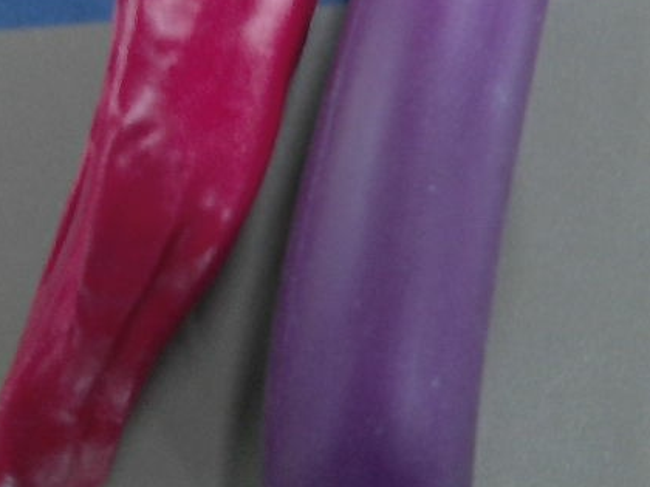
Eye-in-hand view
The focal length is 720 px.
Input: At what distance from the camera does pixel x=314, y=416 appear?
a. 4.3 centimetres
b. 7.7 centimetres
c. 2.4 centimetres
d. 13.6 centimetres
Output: d
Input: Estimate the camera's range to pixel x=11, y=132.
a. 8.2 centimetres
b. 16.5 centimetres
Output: b
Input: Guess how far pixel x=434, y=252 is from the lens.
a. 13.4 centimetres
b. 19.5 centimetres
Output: a
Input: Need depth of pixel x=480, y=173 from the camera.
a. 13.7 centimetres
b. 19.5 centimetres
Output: a
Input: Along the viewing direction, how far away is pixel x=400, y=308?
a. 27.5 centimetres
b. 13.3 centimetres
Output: b
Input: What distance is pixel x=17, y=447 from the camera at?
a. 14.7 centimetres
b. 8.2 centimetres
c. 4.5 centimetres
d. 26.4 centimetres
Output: a
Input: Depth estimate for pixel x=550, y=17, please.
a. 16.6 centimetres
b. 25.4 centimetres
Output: a
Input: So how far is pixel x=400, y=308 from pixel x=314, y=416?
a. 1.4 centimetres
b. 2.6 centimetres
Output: b
